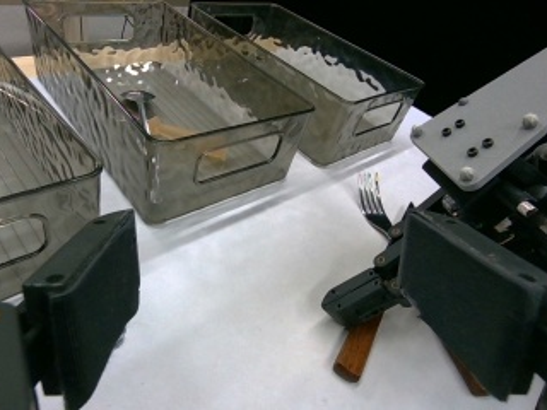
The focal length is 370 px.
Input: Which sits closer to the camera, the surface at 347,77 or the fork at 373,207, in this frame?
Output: The fork at 373,207.
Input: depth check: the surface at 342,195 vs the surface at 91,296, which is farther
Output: The surface at 342,195.
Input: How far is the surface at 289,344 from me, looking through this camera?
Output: Approximately 0.233 m.
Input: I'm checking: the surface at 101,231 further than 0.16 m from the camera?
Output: No.
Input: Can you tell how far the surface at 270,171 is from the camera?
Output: Approximately 0.332 m.
